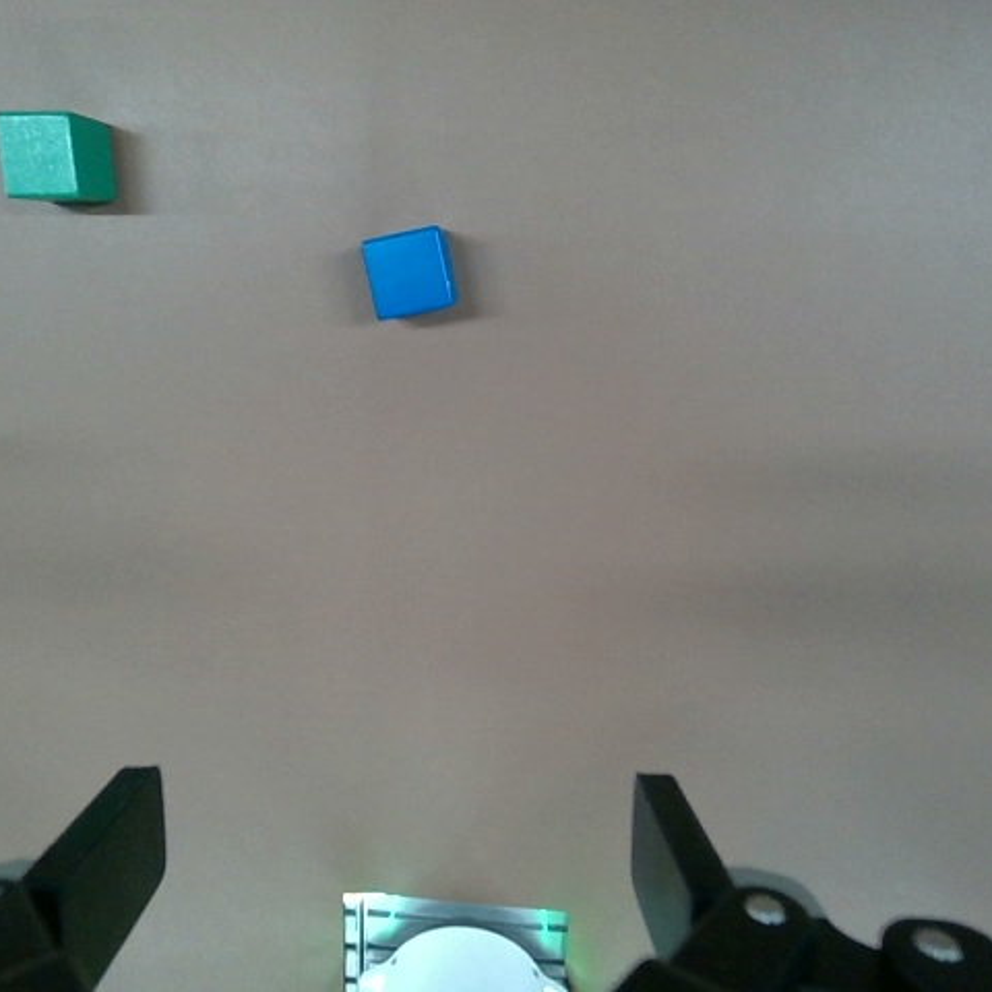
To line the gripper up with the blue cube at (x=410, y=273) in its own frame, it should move 0.7 inches to the left and 6.3 inches up.
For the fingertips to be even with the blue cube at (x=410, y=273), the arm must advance 13.8 inches.
